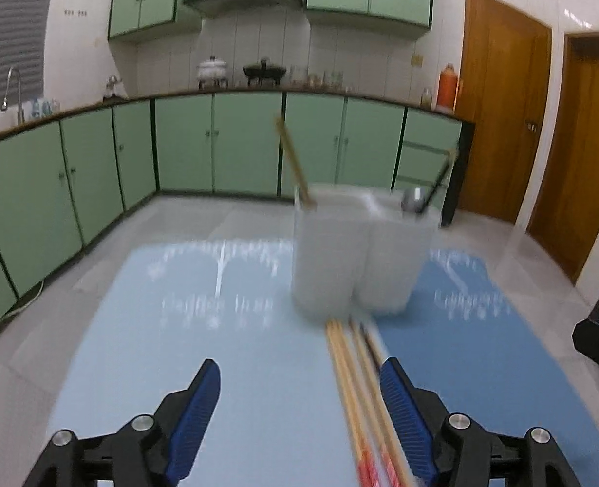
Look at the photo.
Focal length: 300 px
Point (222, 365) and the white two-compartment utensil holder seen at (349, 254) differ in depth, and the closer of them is point (222, 365).
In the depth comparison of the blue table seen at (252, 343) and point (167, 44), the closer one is the blue table seen at (252, 343).
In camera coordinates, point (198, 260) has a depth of 398 millimetres.
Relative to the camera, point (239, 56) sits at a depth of 2020 millimetres.
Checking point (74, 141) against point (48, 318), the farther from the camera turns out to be point (74, 141).
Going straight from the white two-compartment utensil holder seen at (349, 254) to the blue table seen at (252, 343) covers 130 millimetres.
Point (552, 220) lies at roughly 1990 millimetres from the camera.
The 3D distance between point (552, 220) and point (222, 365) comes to 2951 millimetres.
